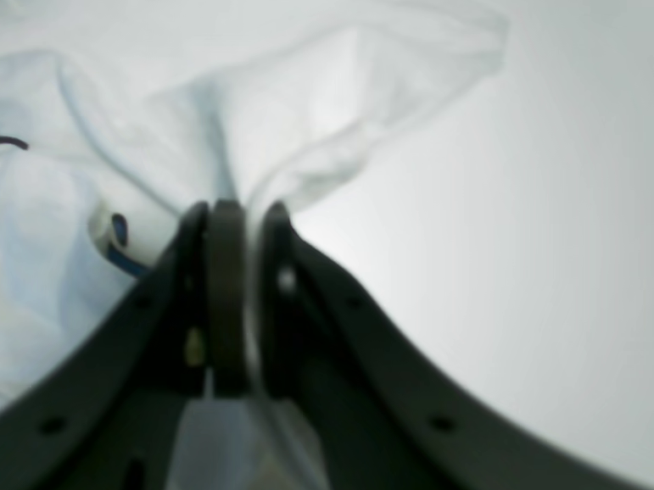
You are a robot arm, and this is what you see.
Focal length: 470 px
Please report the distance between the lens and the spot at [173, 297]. 3.3 inches.
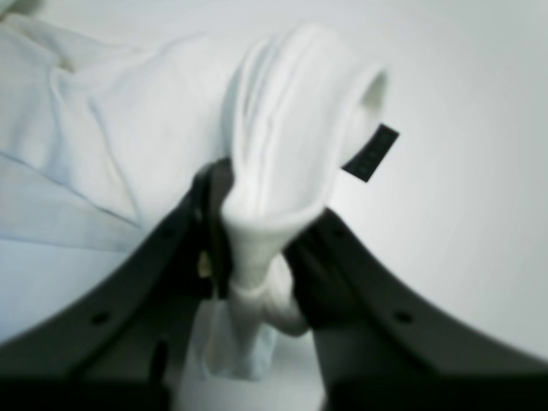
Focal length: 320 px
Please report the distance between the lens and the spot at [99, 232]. 8.2 inches.
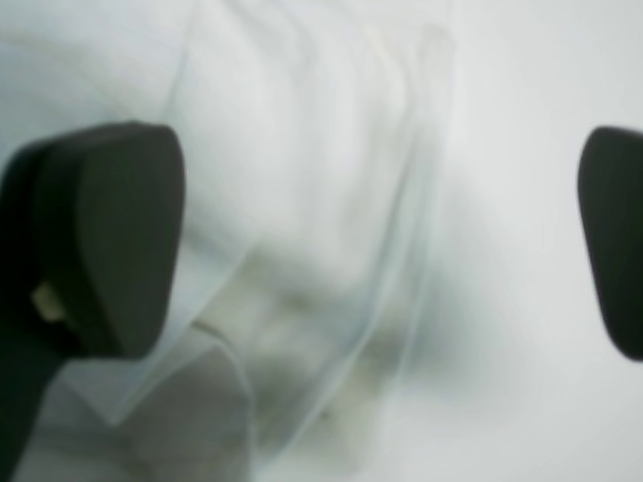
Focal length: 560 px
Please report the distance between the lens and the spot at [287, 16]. 7.6 inches.
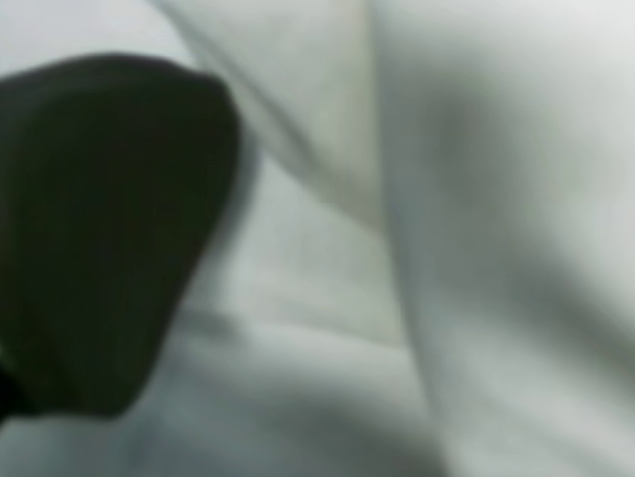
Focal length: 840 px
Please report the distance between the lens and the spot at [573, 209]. 4.7 inches.
